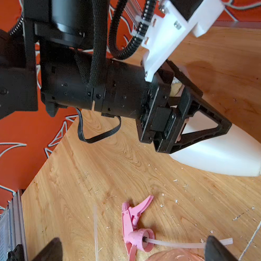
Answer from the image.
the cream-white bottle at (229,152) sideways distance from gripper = 111 mm right.
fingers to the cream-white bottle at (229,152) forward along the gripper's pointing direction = 122 mm.
